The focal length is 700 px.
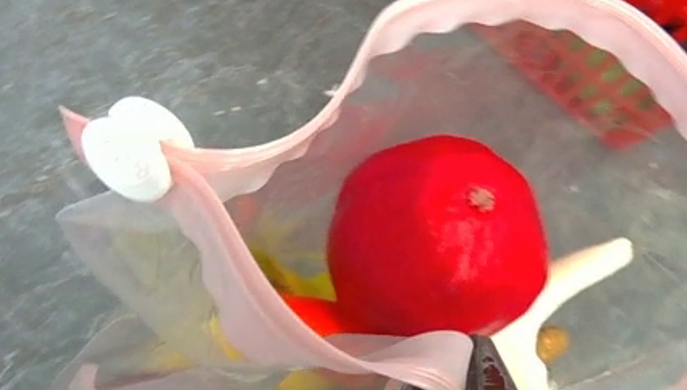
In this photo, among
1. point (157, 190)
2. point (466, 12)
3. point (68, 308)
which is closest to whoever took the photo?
point (157, 190)

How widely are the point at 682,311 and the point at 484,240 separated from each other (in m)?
0.07

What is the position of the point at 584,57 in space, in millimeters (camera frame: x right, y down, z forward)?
(66, -38, 189)

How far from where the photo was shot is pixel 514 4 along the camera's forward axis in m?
0.17

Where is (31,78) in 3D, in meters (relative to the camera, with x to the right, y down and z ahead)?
(-0.184, -0.068, 0.468)

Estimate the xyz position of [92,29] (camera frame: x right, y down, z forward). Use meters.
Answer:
(-0.153, -0.102, 0.484)

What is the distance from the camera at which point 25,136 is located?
456mm

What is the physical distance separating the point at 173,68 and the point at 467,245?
33.0cm

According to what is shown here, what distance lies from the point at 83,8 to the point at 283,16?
123mm

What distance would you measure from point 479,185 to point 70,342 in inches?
11.82

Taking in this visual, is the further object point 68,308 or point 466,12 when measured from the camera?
point 68,308

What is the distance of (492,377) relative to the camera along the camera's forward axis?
0.11 metres

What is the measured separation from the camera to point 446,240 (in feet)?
0.65

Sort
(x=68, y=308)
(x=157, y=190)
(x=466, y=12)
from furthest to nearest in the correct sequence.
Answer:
1. (x=68, y=308)
2. (x=466, y=12)
3. (x=157, y=190)

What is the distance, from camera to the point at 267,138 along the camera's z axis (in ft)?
1.56

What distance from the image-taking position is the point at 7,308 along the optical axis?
0.42m

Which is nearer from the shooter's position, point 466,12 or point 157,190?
point 157,190

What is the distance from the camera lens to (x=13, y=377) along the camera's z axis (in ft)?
1.34

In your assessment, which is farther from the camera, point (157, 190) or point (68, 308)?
point (68, 308)

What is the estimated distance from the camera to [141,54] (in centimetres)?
48.3

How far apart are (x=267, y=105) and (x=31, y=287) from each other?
17.6 cm

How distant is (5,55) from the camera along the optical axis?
0.47m

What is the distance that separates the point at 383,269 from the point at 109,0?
35.5 centimetres
